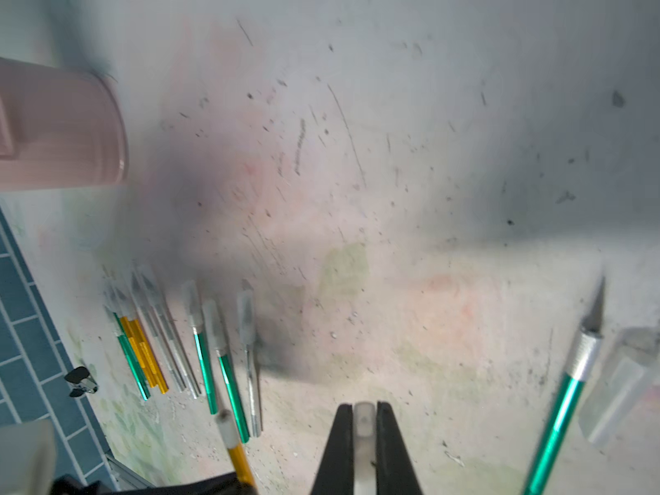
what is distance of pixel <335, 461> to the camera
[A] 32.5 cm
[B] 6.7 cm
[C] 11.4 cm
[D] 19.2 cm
[B]
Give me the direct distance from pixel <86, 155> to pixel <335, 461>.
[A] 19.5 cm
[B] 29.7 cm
[B]
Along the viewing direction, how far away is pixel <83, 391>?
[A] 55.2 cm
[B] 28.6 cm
[A]
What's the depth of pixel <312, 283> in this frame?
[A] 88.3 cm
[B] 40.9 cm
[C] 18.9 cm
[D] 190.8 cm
[C]
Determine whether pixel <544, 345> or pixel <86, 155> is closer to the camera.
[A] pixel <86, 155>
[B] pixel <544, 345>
[B]
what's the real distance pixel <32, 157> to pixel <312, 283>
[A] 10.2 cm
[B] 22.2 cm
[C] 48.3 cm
[B]
